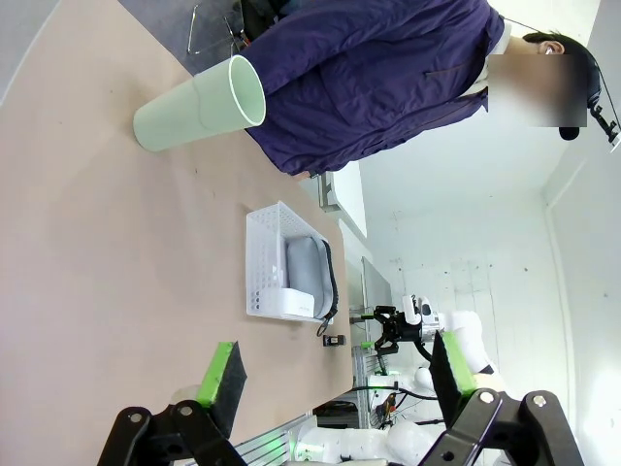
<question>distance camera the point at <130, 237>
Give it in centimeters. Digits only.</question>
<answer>37.9</answer>
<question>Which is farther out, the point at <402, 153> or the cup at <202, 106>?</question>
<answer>point at <402, 153></answer>
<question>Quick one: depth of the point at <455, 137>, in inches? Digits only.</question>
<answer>106.7</answer>
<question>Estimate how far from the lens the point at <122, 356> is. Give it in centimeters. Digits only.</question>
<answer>33.7</answer>
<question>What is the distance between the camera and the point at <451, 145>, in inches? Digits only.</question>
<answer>110.4</answer>
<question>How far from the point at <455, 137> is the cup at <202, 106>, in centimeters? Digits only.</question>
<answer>280.4</answer>
